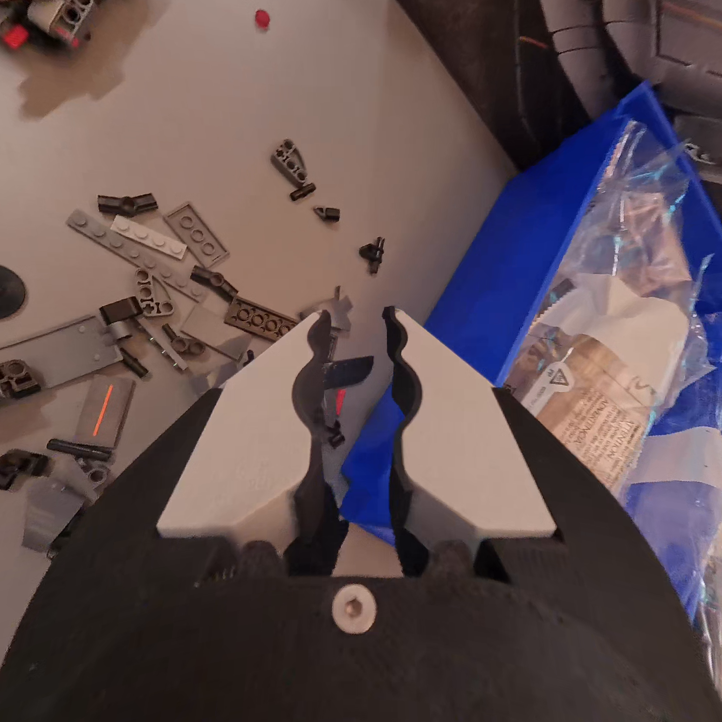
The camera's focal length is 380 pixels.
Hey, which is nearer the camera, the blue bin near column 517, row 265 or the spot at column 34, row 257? the spot at column 34, row 257
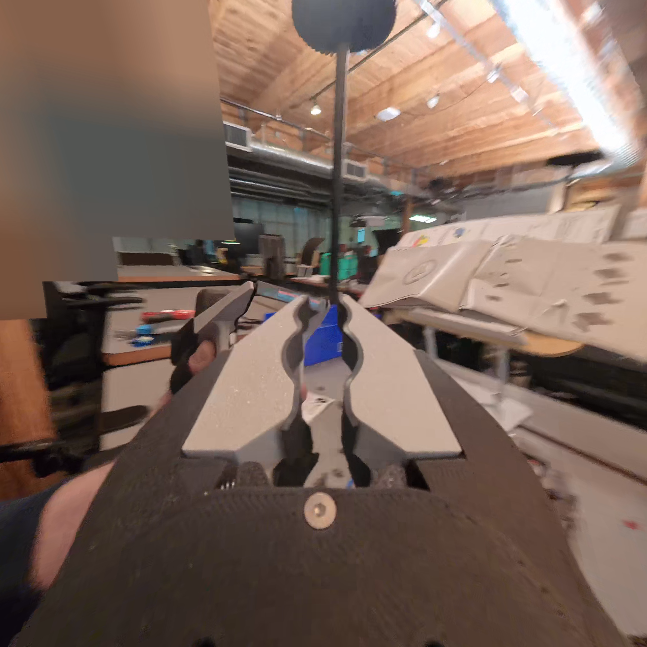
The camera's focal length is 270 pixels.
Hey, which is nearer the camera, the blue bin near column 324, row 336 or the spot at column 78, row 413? the blue bin near column 324, row 336
